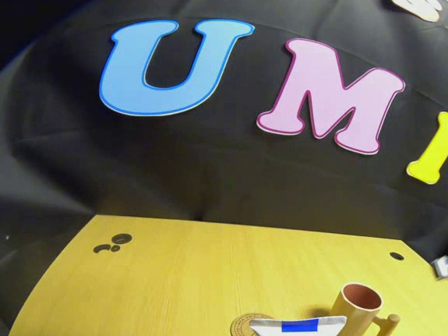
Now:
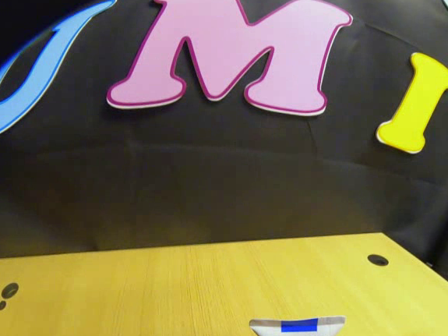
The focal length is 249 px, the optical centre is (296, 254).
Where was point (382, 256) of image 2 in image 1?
[399, 254]
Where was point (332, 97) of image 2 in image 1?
[383, 143]
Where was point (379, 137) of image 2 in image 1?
[408, 171]
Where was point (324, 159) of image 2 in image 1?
[372, 183]
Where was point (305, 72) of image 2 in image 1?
[370, 126]
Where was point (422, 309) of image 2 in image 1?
[423, 287]
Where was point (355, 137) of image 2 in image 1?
[392, 169]
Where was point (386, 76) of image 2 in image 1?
[419, 128]
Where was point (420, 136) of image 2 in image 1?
[436, 172]
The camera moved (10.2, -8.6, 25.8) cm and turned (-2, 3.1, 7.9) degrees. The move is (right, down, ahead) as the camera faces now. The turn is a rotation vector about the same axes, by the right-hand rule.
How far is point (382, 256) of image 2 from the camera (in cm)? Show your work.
Match in image 1: (399, 254)
Lens distortion: too large to triangulate
Estimated depth ~ 60.0 cm
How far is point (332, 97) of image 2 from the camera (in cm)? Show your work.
Match in image 1: (383, 143)
Lens distortion: too large to triangulate
Estimated depth ~ 38.2 cm
